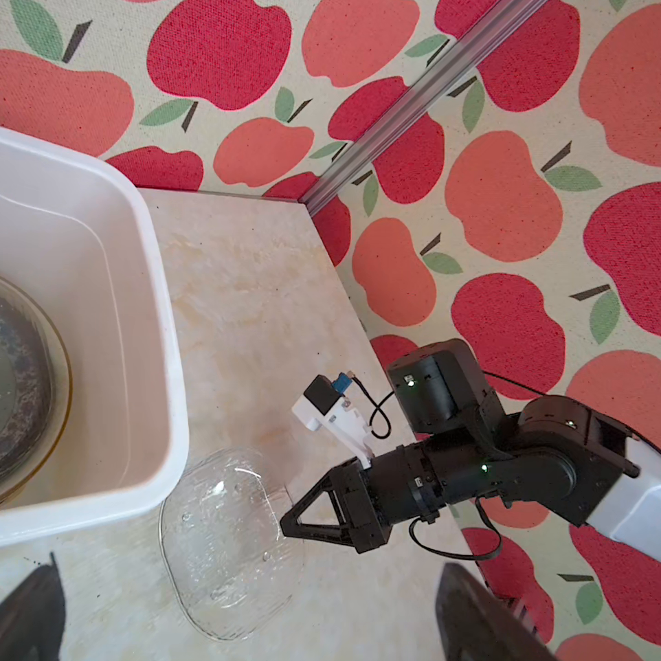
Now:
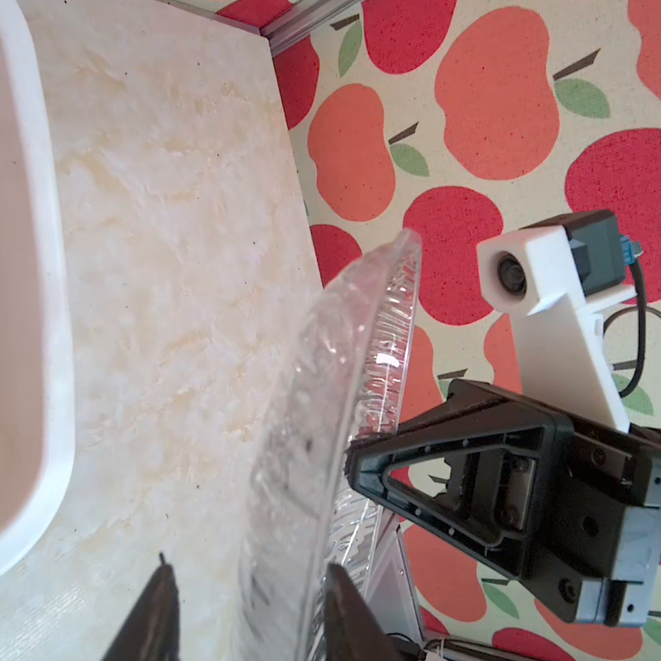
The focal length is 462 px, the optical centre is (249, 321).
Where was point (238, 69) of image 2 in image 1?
[284, 228]
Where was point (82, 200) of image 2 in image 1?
[178, 330]
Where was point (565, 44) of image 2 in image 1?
[542, 145]
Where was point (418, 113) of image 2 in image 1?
[438, 225]
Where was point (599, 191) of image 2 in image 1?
[618, 245]
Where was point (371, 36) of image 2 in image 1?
[385, 182]
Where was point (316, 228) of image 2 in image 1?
[375, 339]
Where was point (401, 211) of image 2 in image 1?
[447, 307]
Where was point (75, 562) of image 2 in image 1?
[194, 628]
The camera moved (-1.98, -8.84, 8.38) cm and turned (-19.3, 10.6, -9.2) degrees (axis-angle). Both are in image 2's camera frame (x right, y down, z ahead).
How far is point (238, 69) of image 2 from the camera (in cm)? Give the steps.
Match in image 1: (284, 228)
Lens distortion: small, but non-square pixels can throw off triangulation
Depth ≈ 61.0 cm
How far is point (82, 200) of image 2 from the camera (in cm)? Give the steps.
Match in image 1: (178, 330)
Lens distortion: small, but non-square pixels can throw off triangulation
Depth ≈ 40.9 cm
